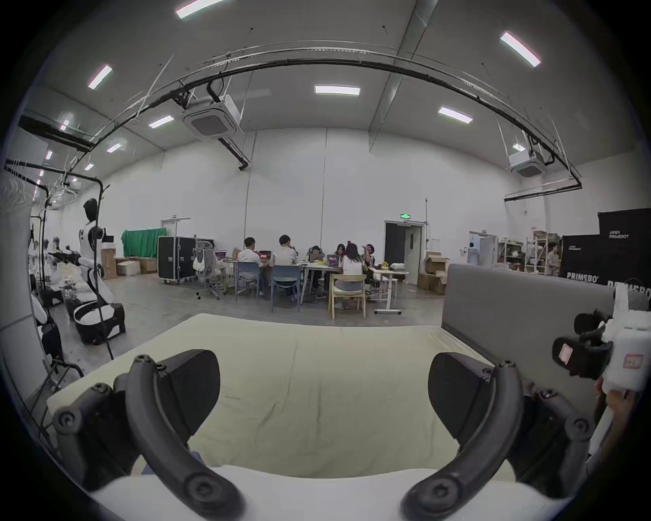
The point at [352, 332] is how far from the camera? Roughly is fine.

51 inches

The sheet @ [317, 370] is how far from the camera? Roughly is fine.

32 inches

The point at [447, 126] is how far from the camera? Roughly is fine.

182 inches

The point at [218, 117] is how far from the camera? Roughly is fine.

93 inches

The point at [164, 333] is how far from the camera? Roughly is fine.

36 inches

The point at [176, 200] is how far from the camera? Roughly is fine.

232 inches

